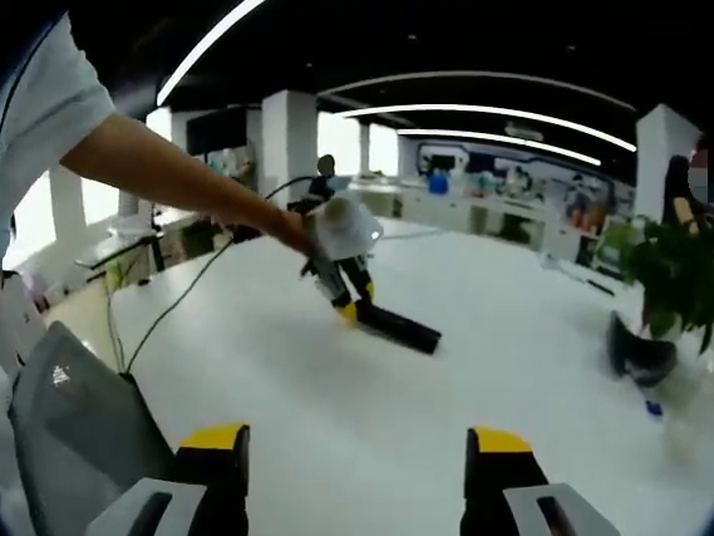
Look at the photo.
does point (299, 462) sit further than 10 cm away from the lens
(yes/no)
Yes

